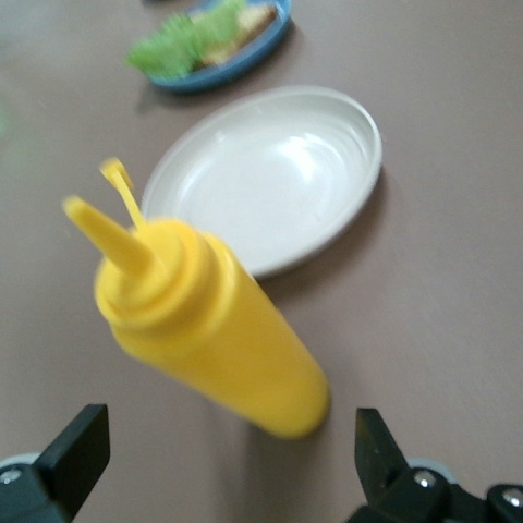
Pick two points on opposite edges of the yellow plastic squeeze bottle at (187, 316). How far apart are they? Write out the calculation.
Physical span ≈ 4.2 cm
Opposite edges: (141, 360), (241, 266)
Apparent span = √((241 − 141)² + (360 − 266)²) = 137 px
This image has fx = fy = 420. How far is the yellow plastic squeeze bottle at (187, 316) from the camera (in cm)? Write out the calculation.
Distance from the camera = focal length × physical span ÷ apparent span = 420 × 4.2 ÷ 137 = 12.9 cm
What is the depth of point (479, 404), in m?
0.207
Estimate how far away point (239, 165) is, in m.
0.372
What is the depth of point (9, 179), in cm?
54.0
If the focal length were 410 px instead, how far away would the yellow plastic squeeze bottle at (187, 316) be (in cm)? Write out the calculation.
Distance from the camera = focal length × physical span ÷ apparent span = 410 × 4.2 ÷ 137 = 12.6 cm
